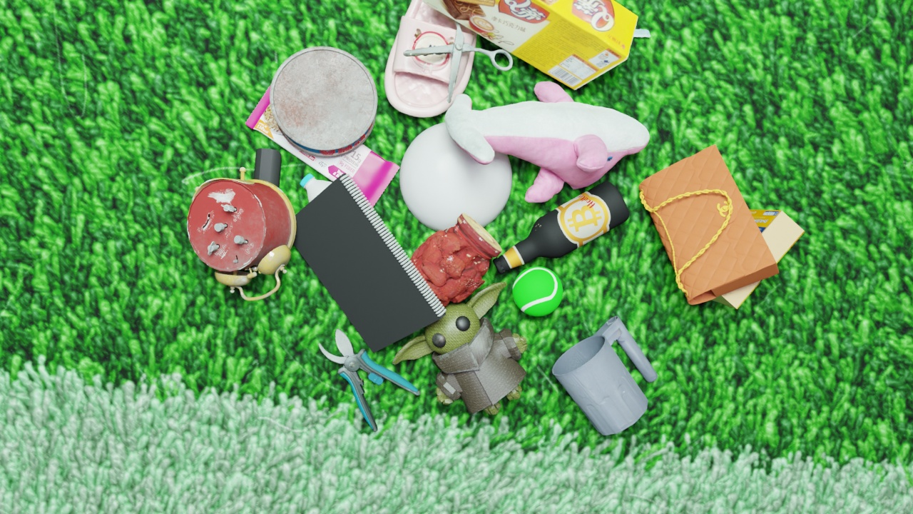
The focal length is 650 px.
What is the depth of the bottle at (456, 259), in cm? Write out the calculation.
Opposite edges: (428, 284), (493, 237)
Physical span across the line of sight ≈ 10.2 cm
Span in the image = √((493 - 428)² + (284 - 237)²) = 80 px
Distance from the camera = focal length · physical span / span in the image = 650 · 10.2 / 80 = 82.9 cm
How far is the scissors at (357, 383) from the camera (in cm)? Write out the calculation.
Opposite edges: (318, 344), (419, 394)
Physical span across the line of sight ≈ 15.1 cm
Span in the image = √((419 - 318)² + (394 - 344)²) = 113 px
Distance from the camera = focal length · physical span / span in the image = 650 · 15.1 / 113 = 86.9 cm
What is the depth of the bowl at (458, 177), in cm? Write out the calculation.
Opposite edges: (399, 176), (511, 176)
Physical span across the line of sight ≈ 14.6 cm
Span in the image = 511 - 399 = 112 px
Distance from the camera = focal length · physical span / span in the image = 650 · 14.6 / 112 = 84.7 cm
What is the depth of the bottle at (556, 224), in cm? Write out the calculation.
Opposite edges: (495, 266), (622, 197)
Physical span across the line of sight ≈ 18.9 cm
Span in the image = √((622 - 495)² + (266 - 197)²) = 145 px
Distance from the camera = focal length · physical span / span in the image = 650 · 18.9 / 145 = 84.7 cm
